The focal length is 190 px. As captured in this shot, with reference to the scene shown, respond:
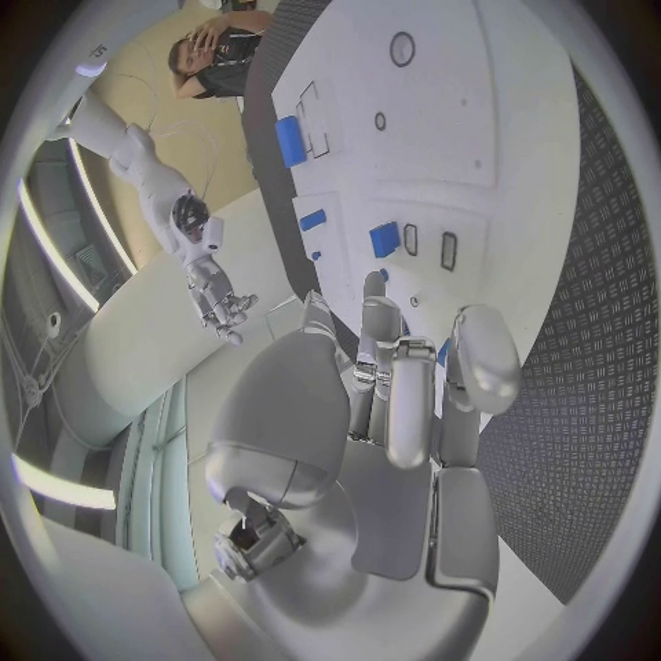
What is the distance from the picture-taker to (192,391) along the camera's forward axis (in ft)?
4.429

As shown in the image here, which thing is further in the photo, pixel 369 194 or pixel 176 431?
pixel 176 431

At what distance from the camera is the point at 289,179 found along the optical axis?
32.7 cm

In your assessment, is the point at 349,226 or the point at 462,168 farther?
the point at 349,226

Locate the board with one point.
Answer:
(455, 139)

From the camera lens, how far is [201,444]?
1.062 m

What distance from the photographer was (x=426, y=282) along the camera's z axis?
154 mm

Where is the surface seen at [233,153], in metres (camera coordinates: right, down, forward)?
(-0.751, -1.084, 1.032)

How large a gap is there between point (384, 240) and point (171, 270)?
1.489 m

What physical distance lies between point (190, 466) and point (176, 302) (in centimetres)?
96.1

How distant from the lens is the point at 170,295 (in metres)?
1.056

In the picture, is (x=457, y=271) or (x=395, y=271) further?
(x=395, y=271)

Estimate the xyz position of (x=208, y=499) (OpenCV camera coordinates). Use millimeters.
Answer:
(-770, 810, 832)

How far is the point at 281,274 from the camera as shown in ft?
5.655

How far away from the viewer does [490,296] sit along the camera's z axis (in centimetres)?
10.4

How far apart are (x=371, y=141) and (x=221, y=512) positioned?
1.353m

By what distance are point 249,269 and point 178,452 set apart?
1652mm

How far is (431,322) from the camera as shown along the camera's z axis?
174 mm
